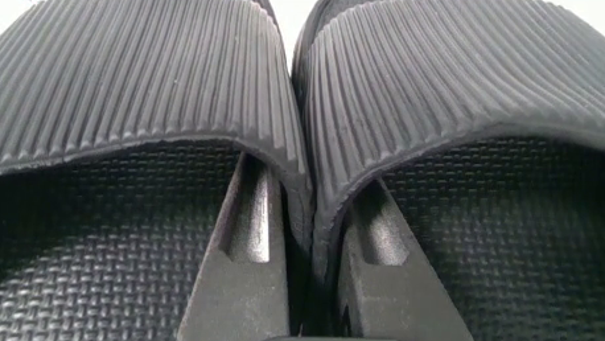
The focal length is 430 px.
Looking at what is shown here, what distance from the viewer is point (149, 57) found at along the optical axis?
76 millimetres

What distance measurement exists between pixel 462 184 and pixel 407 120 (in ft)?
0.154

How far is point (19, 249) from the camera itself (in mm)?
90

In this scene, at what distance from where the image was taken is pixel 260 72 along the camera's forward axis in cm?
8.0

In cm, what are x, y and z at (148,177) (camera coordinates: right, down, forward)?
(-3.7, 0.2, 10.2)

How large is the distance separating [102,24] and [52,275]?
0.053 m

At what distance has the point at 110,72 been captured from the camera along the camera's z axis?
7.2cm

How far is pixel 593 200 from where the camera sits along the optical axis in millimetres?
109

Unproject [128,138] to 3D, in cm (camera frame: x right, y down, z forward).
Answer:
(-2.5, -0.5, 6.1)

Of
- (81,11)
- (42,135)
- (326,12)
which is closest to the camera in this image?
(42,135)

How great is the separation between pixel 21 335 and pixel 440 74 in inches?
3.67

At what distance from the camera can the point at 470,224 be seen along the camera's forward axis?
0.104m

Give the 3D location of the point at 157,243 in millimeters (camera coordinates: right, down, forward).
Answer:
(-32, 16, 94)

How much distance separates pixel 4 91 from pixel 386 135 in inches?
2.51

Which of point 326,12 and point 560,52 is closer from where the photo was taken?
point 560,52

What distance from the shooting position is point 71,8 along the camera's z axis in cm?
8.7

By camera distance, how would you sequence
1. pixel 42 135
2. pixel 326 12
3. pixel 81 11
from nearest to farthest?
pixel 42 135, pixel 81 11, pixel 326 12

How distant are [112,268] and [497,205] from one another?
0.089m

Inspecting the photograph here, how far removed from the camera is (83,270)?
0.294 feet

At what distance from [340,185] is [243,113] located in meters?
0.019

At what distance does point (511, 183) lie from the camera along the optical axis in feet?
0.363

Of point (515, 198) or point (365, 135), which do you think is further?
point (515, 198)

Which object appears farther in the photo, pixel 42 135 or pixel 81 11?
pixel 81 11
